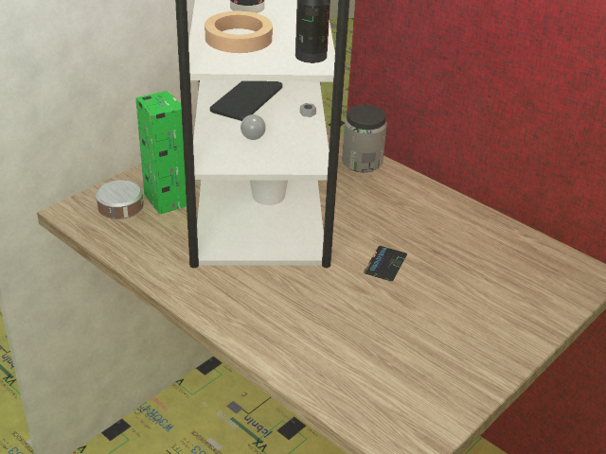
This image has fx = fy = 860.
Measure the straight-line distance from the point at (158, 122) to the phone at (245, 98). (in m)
roughly 0.17 metres

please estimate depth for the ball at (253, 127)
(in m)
roughly 1.44 metres

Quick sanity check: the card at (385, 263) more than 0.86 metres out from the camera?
yes

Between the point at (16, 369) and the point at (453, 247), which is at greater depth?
the point at (16, 369)

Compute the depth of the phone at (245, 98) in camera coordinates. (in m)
roughly 1.57 metres

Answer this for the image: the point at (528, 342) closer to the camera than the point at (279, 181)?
yes

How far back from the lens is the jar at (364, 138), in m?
roughly 1.69 metres

